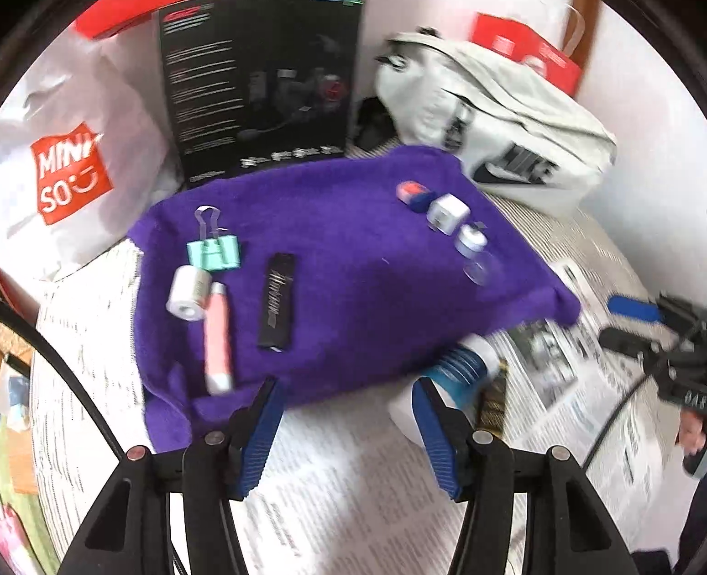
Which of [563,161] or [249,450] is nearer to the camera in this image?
[249,450]

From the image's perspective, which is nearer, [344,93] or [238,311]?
[238,311]

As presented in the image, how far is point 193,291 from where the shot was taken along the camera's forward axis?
0.563 ft

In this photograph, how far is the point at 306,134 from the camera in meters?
0.296

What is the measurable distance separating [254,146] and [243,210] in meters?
0.094

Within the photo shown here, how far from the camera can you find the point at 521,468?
0.193 feet

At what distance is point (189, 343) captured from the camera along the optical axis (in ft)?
0.570

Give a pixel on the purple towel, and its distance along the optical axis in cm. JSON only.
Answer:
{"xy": [353, 286], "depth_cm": 21.8}

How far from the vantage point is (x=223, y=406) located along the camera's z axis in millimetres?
126

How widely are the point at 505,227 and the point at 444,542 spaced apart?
0.906 ft

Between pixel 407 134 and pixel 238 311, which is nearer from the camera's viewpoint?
pixel 238 311

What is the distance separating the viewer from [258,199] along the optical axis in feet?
0.832

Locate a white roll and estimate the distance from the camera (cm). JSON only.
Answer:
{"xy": [188, 291], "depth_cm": 17.0}

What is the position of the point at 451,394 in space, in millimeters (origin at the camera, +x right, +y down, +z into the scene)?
(56, 60, 145)

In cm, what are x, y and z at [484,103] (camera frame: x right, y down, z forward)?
(15.5, -22.3, 25.4)

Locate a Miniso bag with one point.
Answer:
(70, 172)

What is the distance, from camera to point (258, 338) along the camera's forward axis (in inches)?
6.86

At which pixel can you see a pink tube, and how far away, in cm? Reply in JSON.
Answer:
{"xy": [217, 334], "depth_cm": 16.9}

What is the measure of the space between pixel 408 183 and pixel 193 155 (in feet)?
0.790

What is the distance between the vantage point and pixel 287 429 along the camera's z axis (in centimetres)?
15.5

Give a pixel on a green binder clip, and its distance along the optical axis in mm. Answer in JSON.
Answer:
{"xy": [214, 254], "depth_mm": 208}

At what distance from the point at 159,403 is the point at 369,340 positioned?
14.2 centimetres
